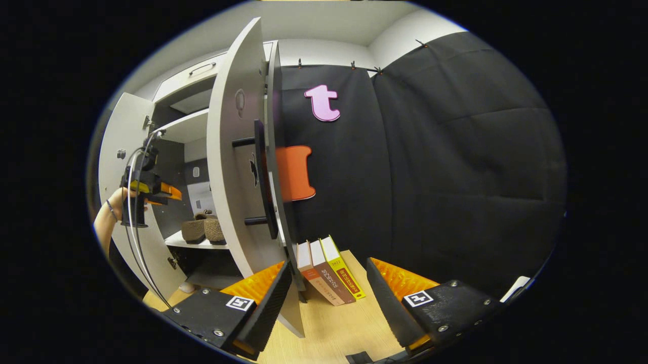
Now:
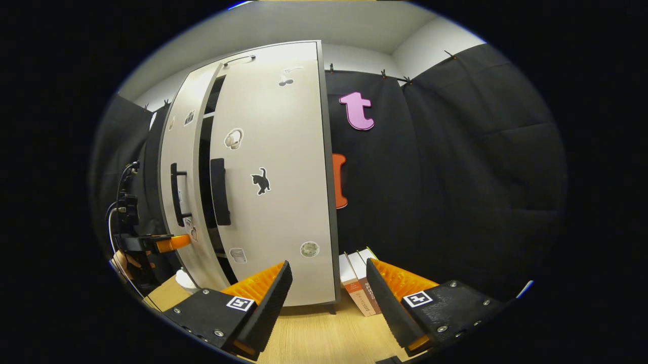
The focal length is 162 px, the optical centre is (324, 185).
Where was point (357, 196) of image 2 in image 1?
[323, 187]
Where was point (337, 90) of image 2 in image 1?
[303, 84]
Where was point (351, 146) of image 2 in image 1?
[316, 138]
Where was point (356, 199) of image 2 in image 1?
[322, 189]
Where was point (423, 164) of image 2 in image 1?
[393, 153]
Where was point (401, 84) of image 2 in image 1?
[371, 74]
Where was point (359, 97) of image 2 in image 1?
[325, 90]
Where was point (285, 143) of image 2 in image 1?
hidden
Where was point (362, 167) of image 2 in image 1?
[326, 158]
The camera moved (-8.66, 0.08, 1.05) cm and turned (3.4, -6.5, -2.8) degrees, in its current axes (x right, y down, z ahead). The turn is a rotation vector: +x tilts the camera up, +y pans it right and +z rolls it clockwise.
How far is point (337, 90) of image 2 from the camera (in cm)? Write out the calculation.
Match in image 1: (303, 84)
Lens distortion: too large to triangulate
Estimated depth ≈ 88.0 cm
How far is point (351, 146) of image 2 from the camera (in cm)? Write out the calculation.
Match in image 1: (316, 138)
Lens distortion: too large to triangulate
Estimated depth ≈ 86.9 cm
